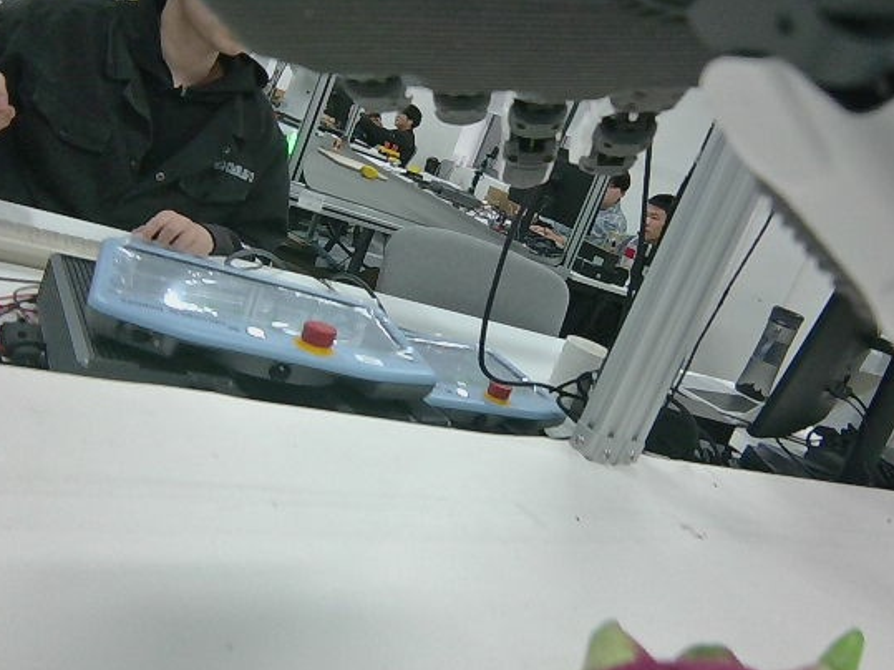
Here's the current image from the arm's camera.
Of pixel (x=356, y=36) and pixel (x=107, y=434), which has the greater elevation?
Pixel (x=356, y=36)
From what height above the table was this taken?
235 mm
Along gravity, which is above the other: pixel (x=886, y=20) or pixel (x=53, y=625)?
Pixel (x=886, y=20)
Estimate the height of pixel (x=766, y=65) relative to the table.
253 mm
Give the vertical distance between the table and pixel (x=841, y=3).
259 mm
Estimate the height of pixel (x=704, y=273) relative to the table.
194 mm
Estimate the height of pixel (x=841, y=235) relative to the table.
240 mm
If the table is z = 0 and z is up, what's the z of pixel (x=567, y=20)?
250 mm
